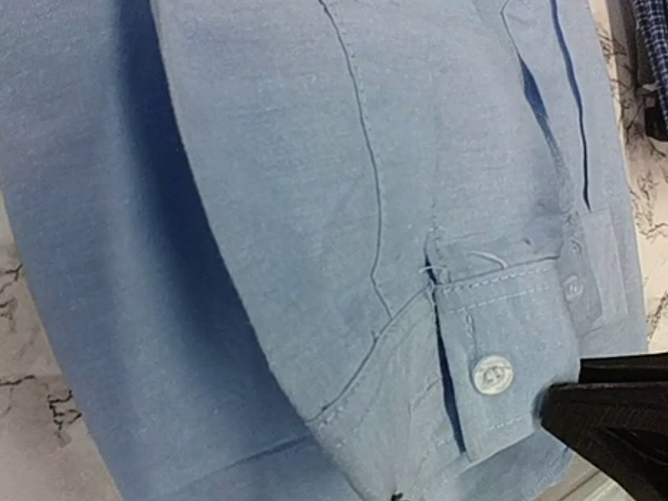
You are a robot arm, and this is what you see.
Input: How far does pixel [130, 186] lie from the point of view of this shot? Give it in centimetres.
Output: 10.8
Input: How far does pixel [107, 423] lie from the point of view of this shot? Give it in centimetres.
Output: 11.0
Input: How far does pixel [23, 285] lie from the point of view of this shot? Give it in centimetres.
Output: 10.5
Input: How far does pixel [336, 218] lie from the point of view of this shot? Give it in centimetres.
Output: 10.3
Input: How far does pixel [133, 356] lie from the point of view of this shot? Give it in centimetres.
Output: 11.1
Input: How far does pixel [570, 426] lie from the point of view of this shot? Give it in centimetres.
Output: 12.1
